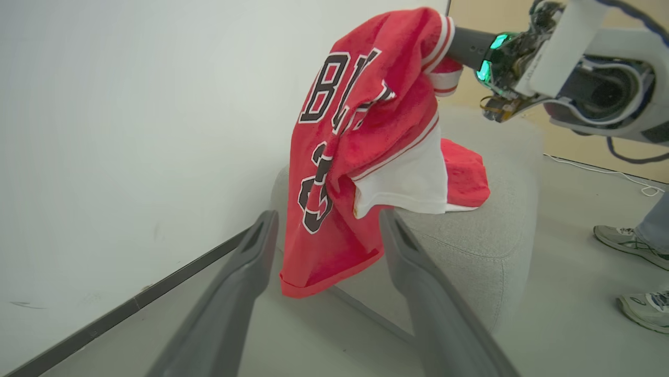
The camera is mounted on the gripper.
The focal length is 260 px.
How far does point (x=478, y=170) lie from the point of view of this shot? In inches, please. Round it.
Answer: Approx. 17 inches
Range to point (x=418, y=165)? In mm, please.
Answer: Approx. 209 millimetres
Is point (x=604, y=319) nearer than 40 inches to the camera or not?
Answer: Yep
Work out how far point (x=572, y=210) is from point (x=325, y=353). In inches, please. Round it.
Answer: Approx. 47 inches
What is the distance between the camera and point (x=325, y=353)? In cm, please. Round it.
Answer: Approx. 55 centimetres
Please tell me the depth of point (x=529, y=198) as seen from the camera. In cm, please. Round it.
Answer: Approx. 52 centimetres
